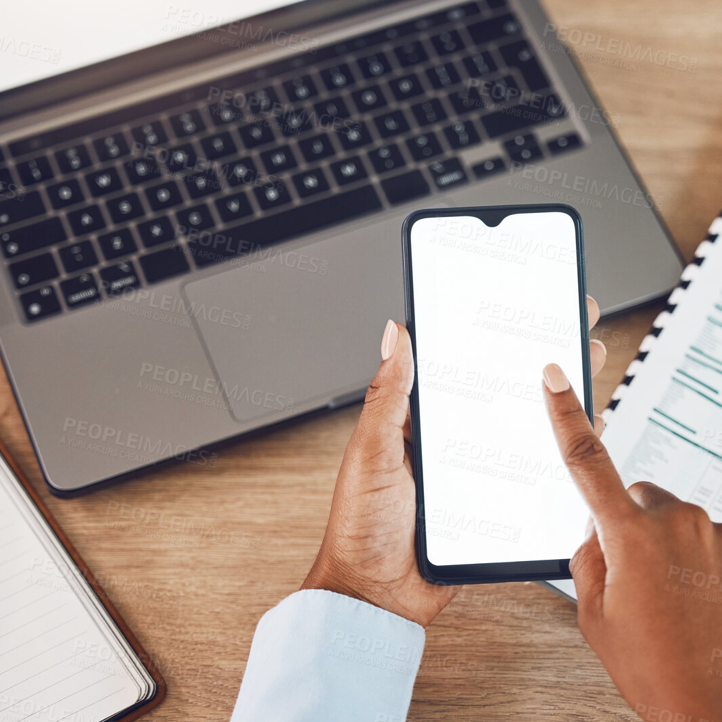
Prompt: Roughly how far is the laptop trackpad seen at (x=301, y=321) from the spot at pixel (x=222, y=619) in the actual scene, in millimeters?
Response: 138 millimeters

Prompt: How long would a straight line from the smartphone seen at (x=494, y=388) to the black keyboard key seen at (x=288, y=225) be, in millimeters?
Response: 137 millimeters

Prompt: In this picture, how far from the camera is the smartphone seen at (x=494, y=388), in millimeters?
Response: 367 millimeters

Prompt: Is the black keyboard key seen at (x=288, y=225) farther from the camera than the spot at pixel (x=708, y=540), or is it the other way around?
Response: The black keyboard key seen at (x=288, y=225)

